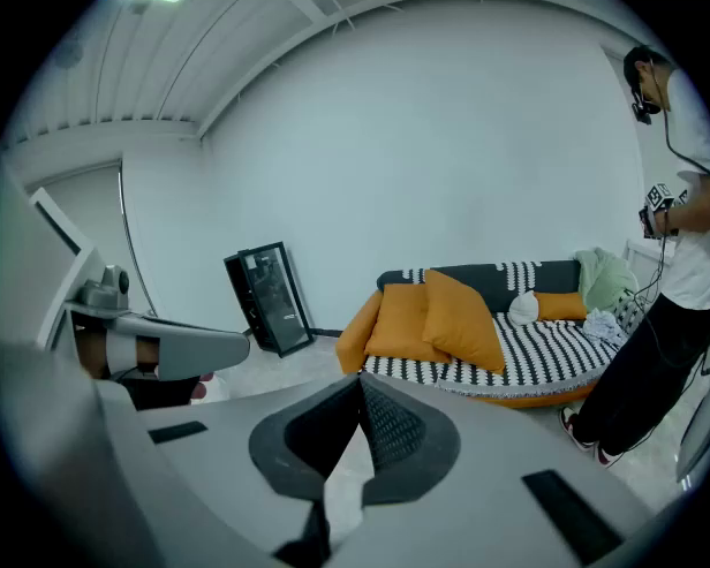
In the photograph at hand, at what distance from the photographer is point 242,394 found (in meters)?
1.212

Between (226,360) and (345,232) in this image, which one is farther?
(345,232)

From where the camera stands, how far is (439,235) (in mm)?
1012

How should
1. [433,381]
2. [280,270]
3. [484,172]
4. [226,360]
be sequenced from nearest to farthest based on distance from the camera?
[226,360], [433,381], [484,172], [280,270]

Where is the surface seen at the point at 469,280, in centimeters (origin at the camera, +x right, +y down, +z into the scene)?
(71.0, -2.4, 96.0)

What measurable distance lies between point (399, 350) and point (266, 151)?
6.109 ft

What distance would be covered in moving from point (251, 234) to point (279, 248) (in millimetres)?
530

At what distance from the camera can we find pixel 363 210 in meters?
1.147

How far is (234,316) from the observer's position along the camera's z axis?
2.074m

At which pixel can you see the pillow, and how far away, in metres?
(462,319), 0.612 metres

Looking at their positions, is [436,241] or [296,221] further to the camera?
[296,221]

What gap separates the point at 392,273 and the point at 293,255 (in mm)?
915

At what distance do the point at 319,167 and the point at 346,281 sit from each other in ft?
2.981

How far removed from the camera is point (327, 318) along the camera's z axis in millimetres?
1658

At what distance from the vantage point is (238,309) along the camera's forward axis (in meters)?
2.085

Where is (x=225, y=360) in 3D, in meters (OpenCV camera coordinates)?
(-0.104, 0.060, 0.114)

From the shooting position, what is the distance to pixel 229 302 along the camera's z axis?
2019 mm

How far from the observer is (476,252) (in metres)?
0.952
